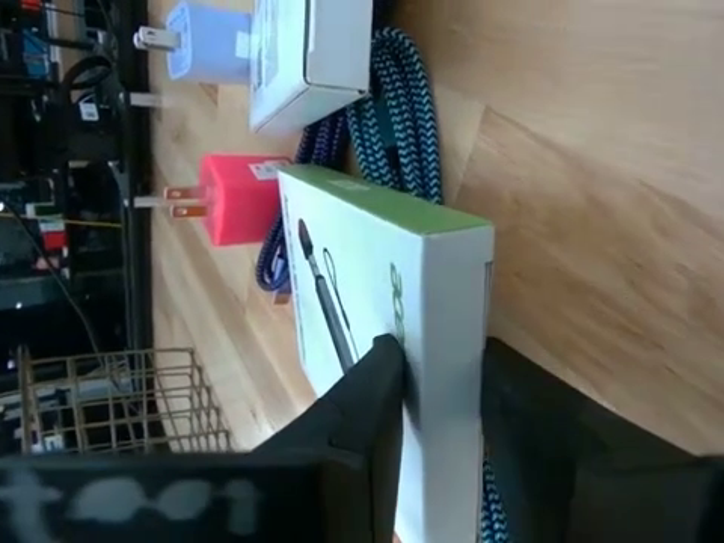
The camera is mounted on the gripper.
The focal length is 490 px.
Q1. What distance is there between the spot at (337, 344) and the spot at (601, 420)?
(A) 2.8 centimeters
(B) 5.9 centimeters
(C) 4.1 centimeters
(D) 8.5 centimeters
A1. D

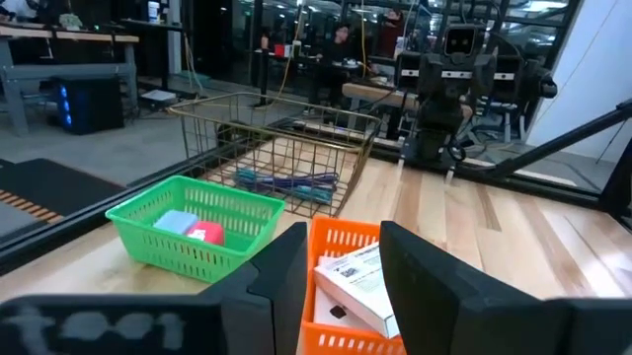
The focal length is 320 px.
Q2. What distance is there between the spot at (112, 83) and the spot at (354, 94)?
(A) 122.0 centimeters
(B) 62.7 centimeters
(C) 237.4 centimeters
A2. C

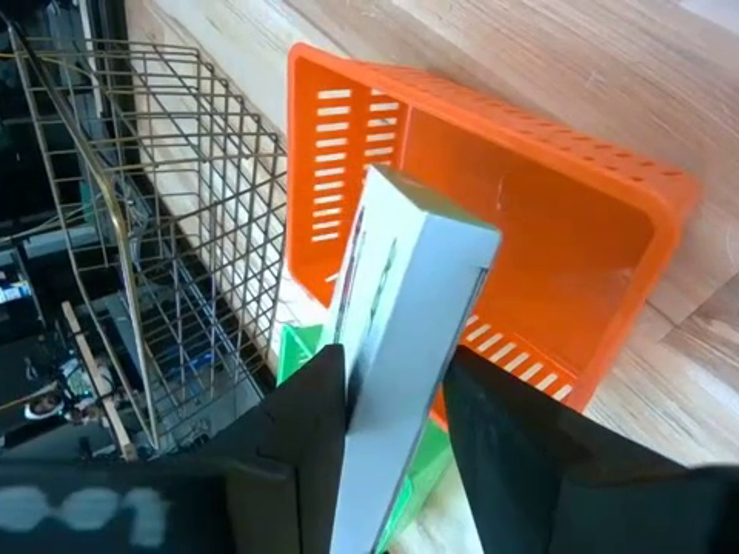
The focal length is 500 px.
Q3. What distance is there between the spot at (260, 310) and the spot at (236, 71)?
(A) 9.7 centimeters
(B) 20.2 centimeters
(C) 4.7 centimeters
(D) 2.3 centimeters
A3. B

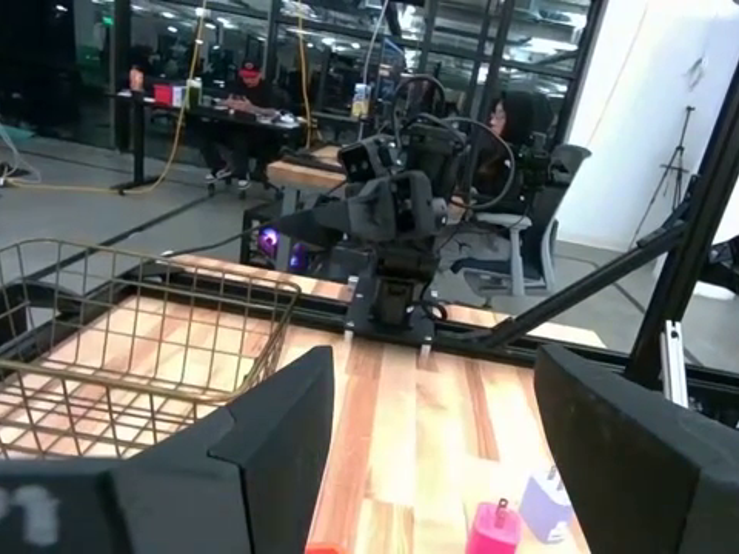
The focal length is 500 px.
Q4. What distance is there between the spot at (478, 240) and the spot at (675, 419)?
(A) 222.8 centimeters
(B) 555.8 centimeters
(C) 877.9 centimeters
(D) 351.9 centimeters
A4. A

